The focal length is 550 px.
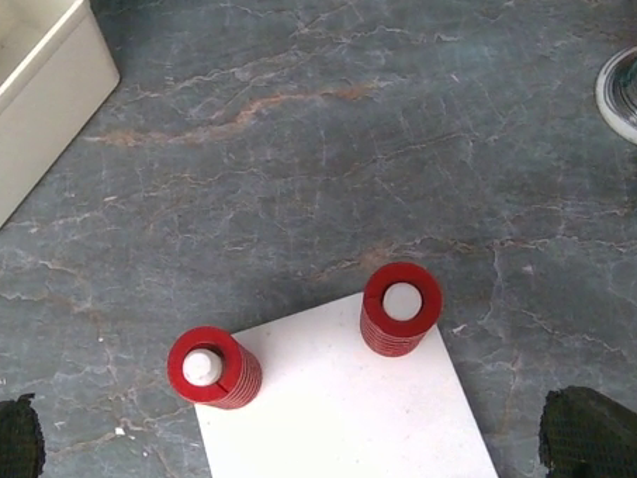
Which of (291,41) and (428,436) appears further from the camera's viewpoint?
(291,41)

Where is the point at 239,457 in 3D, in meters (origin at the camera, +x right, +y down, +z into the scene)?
(-0.036, 0.099, 0.245)

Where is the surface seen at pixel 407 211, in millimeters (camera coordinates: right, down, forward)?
(46, -15, 293)

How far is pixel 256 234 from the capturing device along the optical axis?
0.292 metres

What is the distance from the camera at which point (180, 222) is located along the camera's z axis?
0.969 feet

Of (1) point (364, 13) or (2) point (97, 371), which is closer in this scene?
(2) point (97, 371)

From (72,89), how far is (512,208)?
24.2 centimetres

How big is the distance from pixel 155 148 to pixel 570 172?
0.227 metres

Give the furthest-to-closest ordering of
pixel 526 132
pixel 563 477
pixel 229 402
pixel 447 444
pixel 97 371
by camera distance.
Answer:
pixel 526 132 > pixel 97 371 > pixel 447 444 > pixel 229 402 > pixel 563 477

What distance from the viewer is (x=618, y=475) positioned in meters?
0.079

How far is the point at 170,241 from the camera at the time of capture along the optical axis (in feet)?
0.959

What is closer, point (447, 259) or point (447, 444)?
point (447, 444)

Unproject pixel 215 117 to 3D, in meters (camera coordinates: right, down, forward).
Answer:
(-0.060, -0.071, 0.315)

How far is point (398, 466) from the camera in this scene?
0.243m

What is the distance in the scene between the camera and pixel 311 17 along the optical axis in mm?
333

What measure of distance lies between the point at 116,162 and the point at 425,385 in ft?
0.679

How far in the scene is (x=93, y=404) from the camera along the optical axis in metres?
0.267

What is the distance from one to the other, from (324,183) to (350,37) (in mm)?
96

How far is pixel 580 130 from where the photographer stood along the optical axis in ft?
0.994

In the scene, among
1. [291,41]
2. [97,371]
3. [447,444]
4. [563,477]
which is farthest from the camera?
[291,41]

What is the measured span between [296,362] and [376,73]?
0.561ft

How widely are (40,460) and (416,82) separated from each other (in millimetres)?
278

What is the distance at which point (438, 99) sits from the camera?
1.024ft
